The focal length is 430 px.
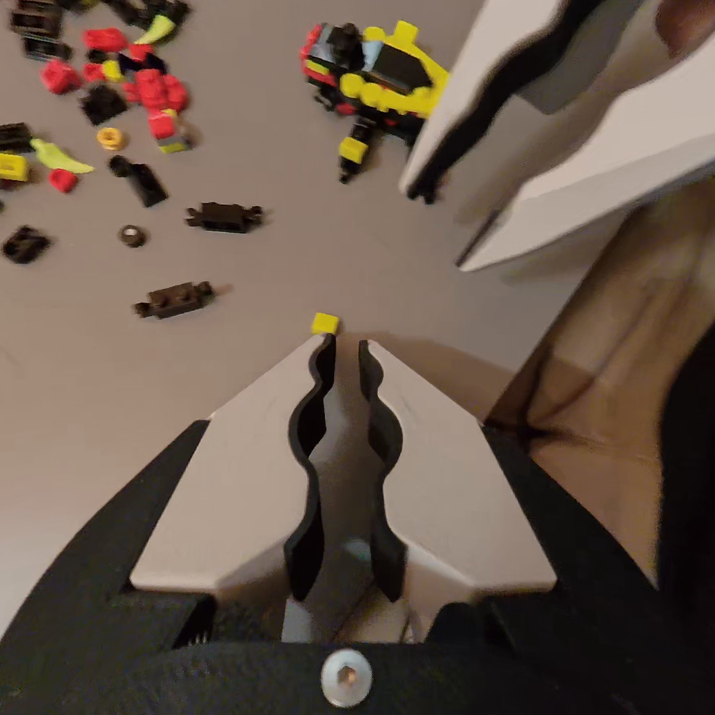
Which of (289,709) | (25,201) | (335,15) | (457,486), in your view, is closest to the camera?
(289,709)

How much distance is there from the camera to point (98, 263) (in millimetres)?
160

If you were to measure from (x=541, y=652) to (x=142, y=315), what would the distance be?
150 millimetres

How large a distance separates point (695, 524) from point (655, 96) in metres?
0.157

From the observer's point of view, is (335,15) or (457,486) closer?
(457,486)

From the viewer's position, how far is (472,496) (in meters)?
0.077

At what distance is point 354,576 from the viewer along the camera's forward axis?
13.9 centimetres

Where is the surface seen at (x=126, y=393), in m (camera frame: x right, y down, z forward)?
(-0.081, 0.014, 0.148)

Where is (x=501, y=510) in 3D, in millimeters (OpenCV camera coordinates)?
(25, 27, 74)

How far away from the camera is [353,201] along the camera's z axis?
0.578ft

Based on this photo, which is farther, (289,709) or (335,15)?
(335,15)

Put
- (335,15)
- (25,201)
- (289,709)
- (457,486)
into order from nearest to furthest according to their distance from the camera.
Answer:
1. (289,709)
2. (457,486)
3. (25,201)
4. (335,15)

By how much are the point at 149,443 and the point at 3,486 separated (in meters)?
0.047

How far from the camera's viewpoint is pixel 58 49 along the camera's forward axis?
17.8 centimetres

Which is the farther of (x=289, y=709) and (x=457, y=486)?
(x=457, y=486)

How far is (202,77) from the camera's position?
184 mm

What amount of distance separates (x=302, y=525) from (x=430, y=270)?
12.5cm

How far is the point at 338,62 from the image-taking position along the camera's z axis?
0.165 m

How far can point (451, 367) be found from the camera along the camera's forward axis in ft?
0.532

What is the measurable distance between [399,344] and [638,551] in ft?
0.457

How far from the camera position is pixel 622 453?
205 millimetres

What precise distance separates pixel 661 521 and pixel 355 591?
138 millimetres

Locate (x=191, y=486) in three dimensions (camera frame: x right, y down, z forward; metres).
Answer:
(-0.031, 0.025, 0.078)
